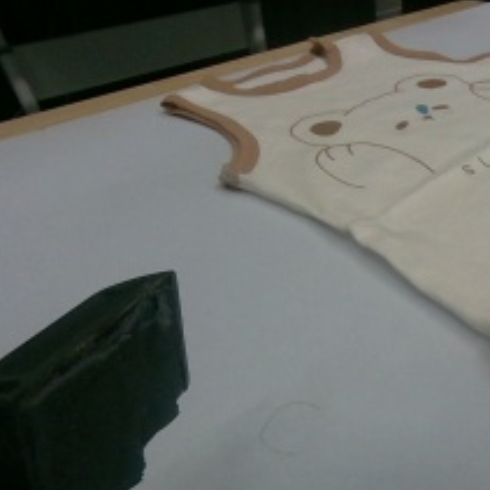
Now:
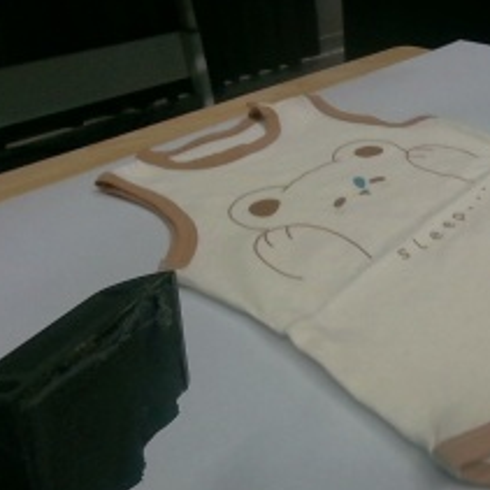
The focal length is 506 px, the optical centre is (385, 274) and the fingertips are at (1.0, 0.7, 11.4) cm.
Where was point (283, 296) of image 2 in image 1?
[345, 201]
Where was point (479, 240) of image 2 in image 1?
out of view
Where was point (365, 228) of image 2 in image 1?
[428, 147]
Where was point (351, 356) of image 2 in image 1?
[414, 253]
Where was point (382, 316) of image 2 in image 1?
[445, 222]
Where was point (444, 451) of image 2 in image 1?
out of view
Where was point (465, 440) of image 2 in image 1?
out of view
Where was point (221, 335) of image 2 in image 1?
[281, 232]
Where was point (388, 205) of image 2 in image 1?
[452, 129]
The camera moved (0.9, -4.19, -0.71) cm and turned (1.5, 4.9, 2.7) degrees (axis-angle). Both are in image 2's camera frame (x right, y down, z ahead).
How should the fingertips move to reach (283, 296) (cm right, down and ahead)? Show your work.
Same point in image 1: (345, 201)
Lens distortion: small
With the camera's turn undone = (345, 201) rotated by (-1.5, -4.9, -2.7) degrees = (298, 217)
Disparity in y = 217 - 296 = -79 px
Pixels from centre = 217 - 274 = -57 px
Depth = (focal length * move down - pixels from centre * move ahead) / disparity = (506 * (-4.19) - (-57) * (-0.71)) / (-79) = (-2120.14 - 40.47) / (-79) = -2160.61 / (-79) = 27.3 cm
Right of the camera = (x - centre x) * depth / focal length = (283 - 385) * 27.3 / 506 = -5.5 cm
Down from the camera = (y - centre y) * depth / focal length = (296 - 274) * 27.3 / 506 = 1.2 cm
Offset = (right, down, depth) - fingertips = (-5.5, 1.2, 27.3) - (1.0, 0.7, 11.4) = (-6.5, 0.5, 15.9) cm
Would the fingertips close on that exact spot? no
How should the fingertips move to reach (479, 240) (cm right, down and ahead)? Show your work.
Same point in image 1: out of view, so can't triangulate
Depth by eye: about 31.4 cm
Right of the camera = (x - centre x) * depth / focal length = (479 - 385) * 31.4 / 506 = 5.8 cm
Down from the camera = (y - centre y) * depth / focal length = (240 - 274) * 31.4 / 506 = -2.1 cm
Offset = (right, down, depth) - fingertips = (5.8, -2.1, 31.4) - (1.0, 0.7, 11.4) = (4.8, -2.8, 20.0) cm
Would the fingertips close on that exact spot? no
